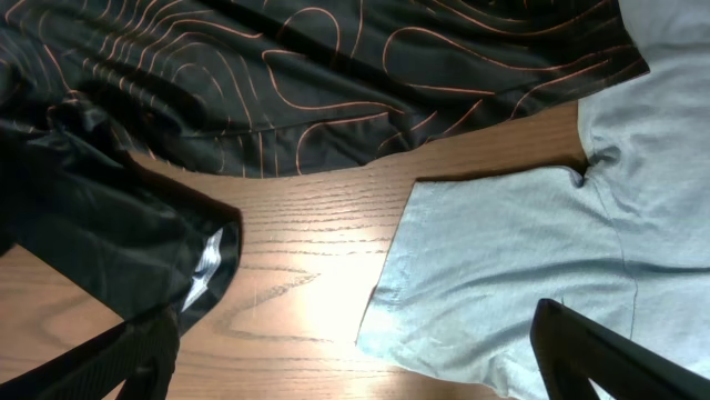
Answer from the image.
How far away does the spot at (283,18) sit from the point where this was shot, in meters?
Approximately 0.23 m.
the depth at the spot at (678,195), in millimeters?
Approximately 208 mm.
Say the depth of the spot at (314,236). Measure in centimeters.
Approximately 27 cm.
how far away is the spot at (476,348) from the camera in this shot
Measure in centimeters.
Approximately 28 cm.
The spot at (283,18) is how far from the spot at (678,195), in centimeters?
Approximately 26 cm.
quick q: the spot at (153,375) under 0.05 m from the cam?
No.
